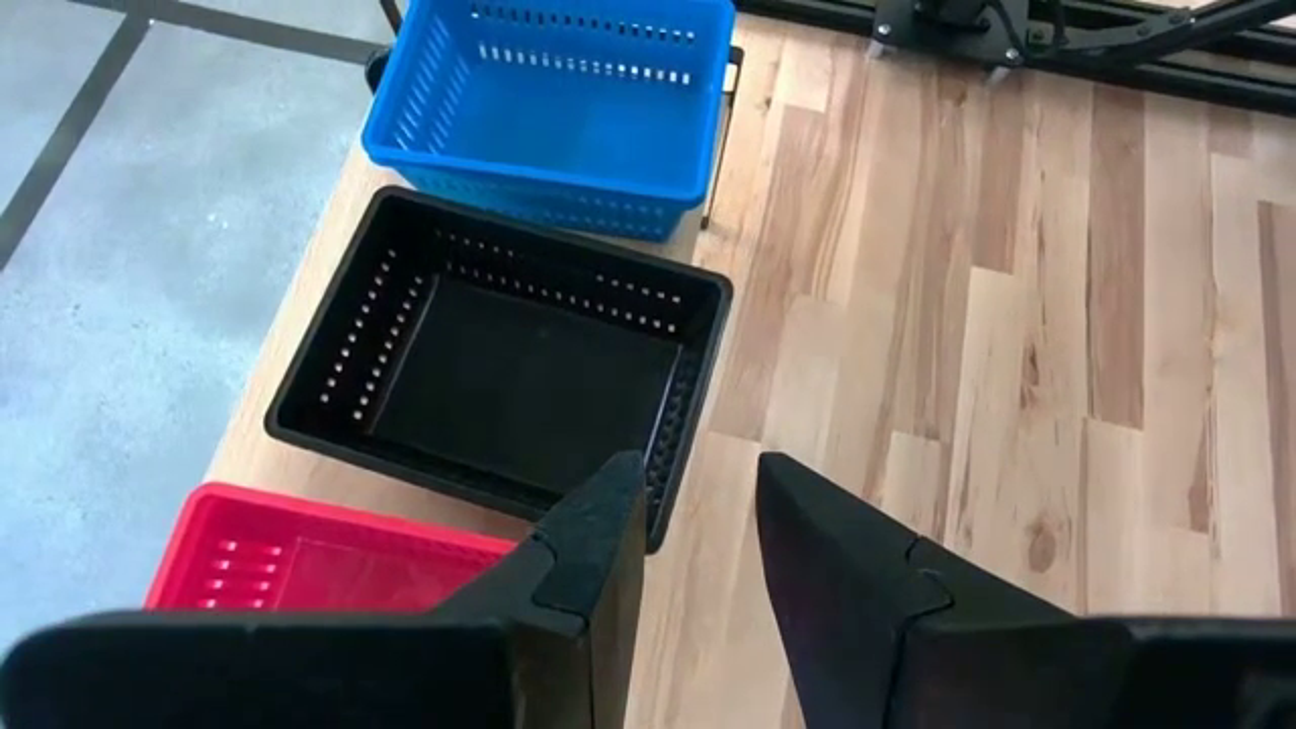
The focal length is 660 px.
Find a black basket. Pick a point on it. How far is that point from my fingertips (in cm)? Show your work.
Where the fingertips would meet: pixel (713, 485), depth ≈ 11.0 cm
Black basket: pixel (507, 357), depth ≈ 30.5 cm
Ahead = object depth - fingertip depth = 30.5 - 11.0 = 19.5 cm
Right of the fingertips ≈ -7.7 cm
Down from the fingertips ≈ -2.5 cm
Distance = √(ahead² + right² + down²) = √(19.5² + (-7.7)² + (-2.5)²) = 21.1 cm
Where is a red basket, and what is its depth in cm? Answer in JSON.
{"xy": [268, 549], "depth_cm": 26.2}
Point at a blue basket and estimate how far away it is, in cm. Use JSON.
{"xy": [547, 112], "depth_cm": 35.2}
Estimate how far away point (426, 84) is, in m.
0.32
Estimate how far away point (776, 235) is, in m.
0.51
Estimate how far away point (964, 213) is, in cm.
51.4
